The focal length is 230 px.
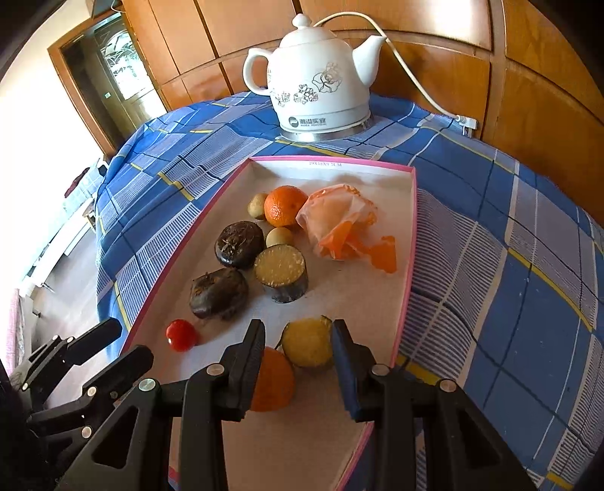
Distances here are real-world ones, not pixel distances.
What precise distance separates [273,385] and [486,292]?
0.17m

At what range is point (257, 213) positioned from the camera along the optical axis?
21.0cm

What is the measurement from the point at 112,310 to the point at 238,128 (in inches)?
14.52

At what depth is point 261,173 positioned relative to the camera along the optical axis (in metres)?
0.26

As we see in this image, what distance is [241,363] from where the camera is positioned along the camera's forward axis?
0.266 ft

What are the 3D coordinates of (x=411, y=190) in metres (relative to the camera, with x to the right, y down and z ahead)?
(0.107, -0.069, 0.191)

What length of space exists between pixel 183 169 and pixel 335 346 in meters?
0.38

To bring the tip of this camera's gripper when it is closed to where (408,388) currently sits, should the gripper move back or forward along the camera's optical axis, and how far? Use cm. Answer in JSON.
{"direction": "back", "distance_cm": 6.4}

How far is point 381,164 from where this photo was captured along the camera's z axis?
196 mm

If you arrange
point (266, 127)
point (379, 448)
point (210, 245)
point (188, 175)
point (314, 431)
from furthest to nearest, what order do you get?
point (266, 127) > point (188, 175) > point (210, 245) > point (314, 431) > point (379, 448)

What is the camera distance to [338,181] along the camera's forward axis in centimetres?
23.1

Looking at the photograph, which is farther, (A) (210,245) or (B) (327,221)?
(A) (210,245)

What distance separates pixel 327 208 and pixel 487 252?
0.15 m

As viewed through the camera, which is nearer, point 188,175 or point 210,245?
point 210,245

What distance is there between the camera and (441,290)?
142 millimetres

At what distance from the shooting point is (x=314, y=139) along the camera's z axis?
0.989 ft

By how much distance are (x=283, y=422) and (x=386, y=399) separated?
0.305 feet

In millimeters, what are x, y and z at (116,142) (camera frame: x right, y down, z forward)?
(-2914, -1964, 2504)

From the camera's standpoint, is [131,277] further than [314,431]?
Yes

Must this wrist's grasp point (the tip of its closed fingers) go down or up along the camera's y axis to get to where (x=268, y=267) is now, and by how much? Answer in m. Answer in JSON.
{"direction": "up", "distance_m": 0.034}

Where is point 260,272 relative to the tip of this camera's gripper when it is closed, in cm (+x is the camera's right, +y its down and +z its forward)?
(-2.6, -3.1, 2.8)

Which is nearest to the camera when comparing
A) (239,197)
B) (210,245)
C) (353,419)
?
(353,419)

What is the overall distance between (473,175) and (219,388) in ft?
1.04

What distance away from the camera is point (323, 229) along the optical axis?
151 millimetres

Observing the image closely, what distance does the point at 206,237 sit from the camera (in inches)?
8.61

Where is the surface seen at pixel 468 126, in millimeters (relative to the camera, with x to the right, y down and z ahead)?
(274, -220, 246)

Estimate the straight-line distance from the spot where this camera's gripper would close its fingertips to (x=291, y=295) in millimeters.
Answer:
37
